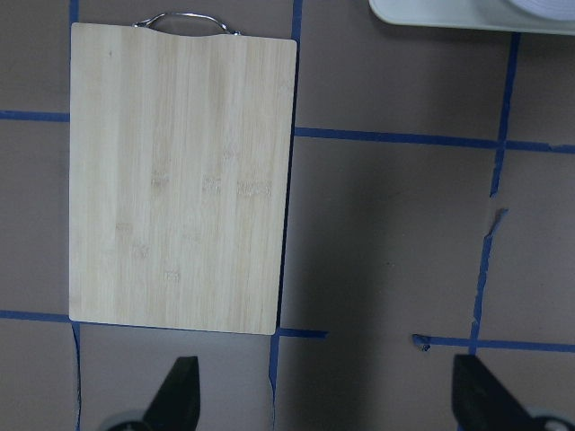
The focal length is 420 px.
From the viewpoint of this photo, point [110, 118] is 45.5 centimetres away.
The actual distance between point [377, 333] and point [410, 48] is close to 32.9 centimetres.
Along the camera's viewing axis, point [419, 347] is 50.3 centimetres out.
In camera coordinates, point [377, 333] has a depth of 50.0 centimetres.
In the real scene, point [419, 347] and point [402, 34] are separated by 36.1 centimetres, point to point.
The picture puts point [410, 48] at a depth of 45.3 centimetres.
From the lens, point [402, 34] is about 45.1 centimetres away.
